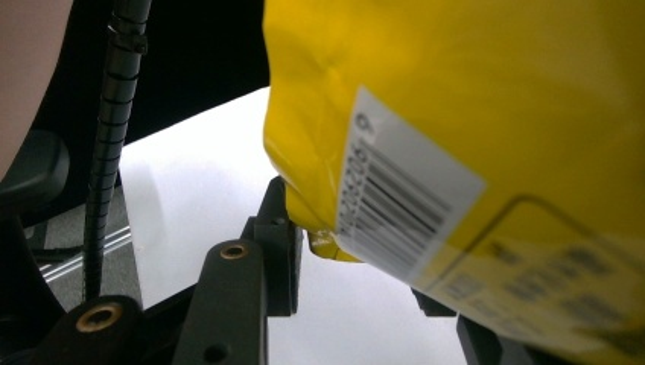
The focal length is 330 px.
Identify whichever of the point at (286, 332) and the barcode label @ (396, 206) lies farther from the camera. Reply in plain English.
In terms of distance to the camera, between the point at (286, 332) and the barcode label @ (396, 206) the larger belongs to the point at (286, 332).
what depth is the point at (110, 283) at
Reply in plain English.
The image puts the point at (110, 283) at a depth of 104.1 cm.
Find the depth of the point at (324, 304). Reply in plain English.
In this image, the depth of the point at (324, 304) is roughly 21.4 cm.
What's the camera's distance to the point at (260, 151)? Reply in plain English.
The range from the camera to the point at (260, 151) is 32.8 cm.
